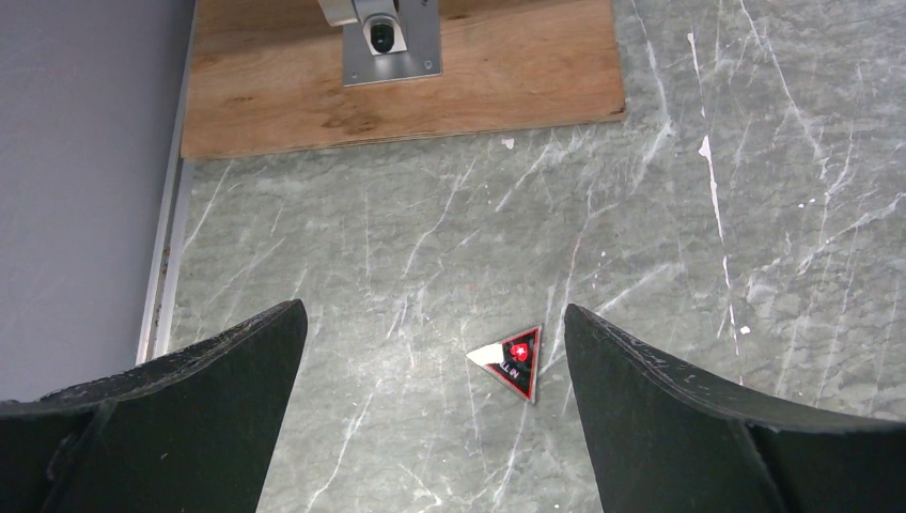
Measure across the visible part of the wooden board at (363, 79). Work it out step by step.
True size ≈ 43.9 cm
Endpoints: (190, 79), (620, 79)
Size in the image = 620 - 190 = 430 px
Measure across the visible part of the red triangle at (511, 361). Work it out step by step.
True size ≈ 5.1 cm
Endpoints: (503, 339), (525, 398)
Size in the image = √((525 - 503)² + (398 - 339)²) = 63 px
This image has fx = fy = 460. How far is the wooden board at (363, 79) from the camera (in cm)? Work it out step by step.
Distance = focal length · true size / size in the image = 460 · 43.9 / 430 = 47.0 cm
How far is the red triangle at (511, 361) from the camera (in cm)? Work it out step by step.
Distance = focal length · true size / size in the image = 460 · 5.1 / 63 = 37.2 cm
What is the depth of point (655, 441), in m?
0.083
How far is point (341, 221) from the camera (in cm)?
44.0
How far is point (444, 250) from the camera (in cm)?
42.1
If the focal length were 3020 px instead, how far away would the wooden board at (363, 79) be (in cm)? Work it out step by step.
Distance = focal length · true size / size in the image = 3020 · 43.9 / 430 = 308.3 cm
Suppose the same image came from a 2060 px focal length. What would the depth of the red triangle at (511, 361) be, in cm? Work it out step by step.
Distance = focal length · true size / size in the image = 2060 · 5.1 / 63 = 166.8 cm
